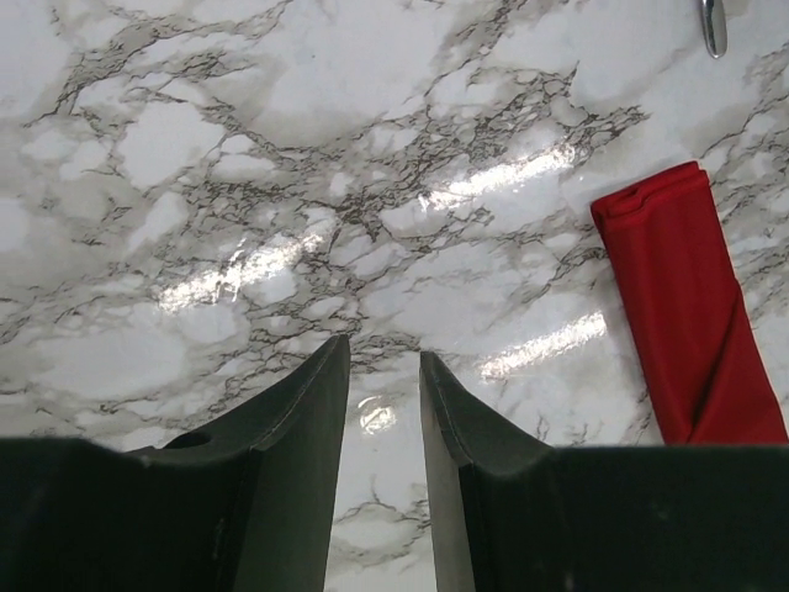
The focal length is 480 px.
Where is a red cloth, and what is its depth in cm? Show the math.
Position in the image: (713, 397)
Edges: (632, 335), (742, 300)
Apparent size = sqrt((742 - 632)^2 + (335 - 300)^2) = 115 px
Real size: about 7.7 cm
Distance from the camera = focal length * real size / apparent size = 480 * 7.7 / 115 = 32.1 cm
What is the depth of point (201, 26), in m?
0.265
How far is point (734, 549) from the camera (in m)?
0.029
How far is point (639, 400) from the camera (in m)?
0.322
